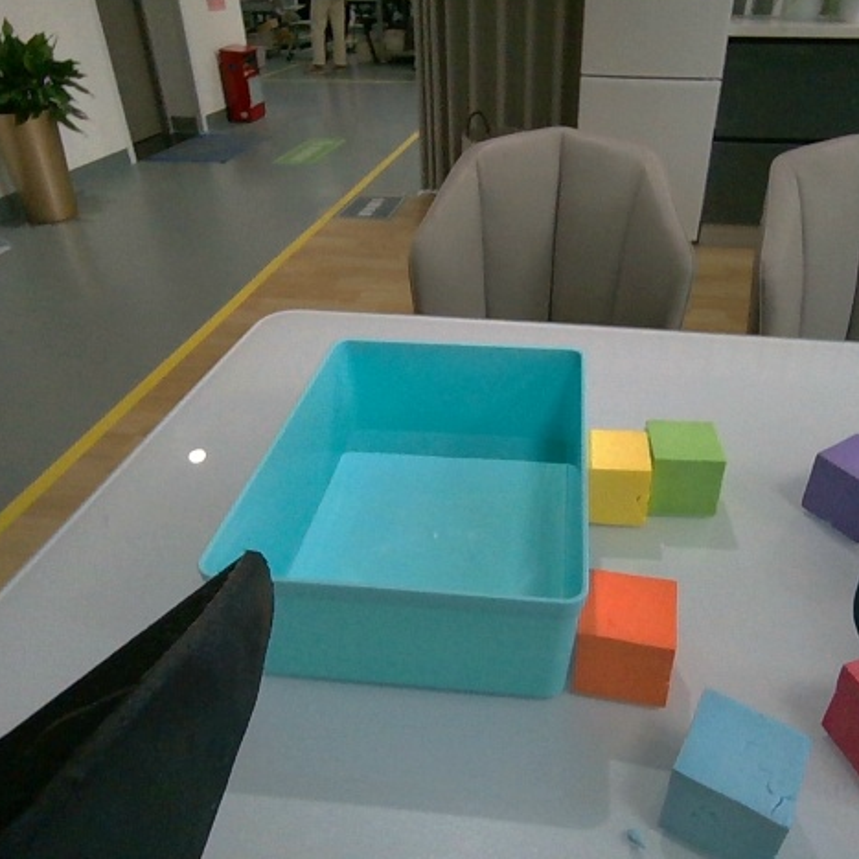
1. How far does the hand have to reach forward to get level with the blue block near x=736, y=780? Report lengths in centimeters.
15.1 centimeters from the fingertips.
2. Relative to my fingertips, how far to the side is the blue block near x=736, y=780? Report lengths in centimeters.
11.4 centimeters right, roughly.
